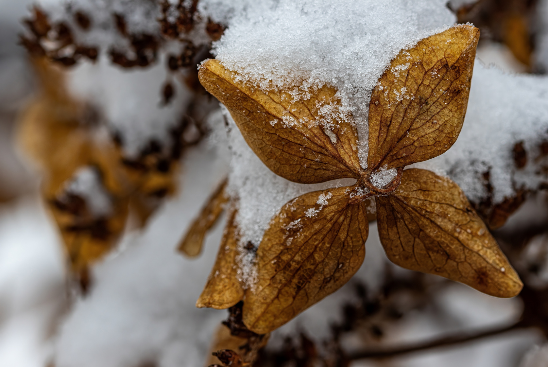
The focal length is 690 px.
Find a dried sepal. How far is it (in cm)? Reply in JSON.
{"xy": [289, 127], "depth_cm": 6.7}
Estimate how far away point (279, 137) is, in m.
0.067
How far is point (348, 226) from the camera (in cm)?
6.7
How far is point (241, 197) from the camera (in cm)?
7.5
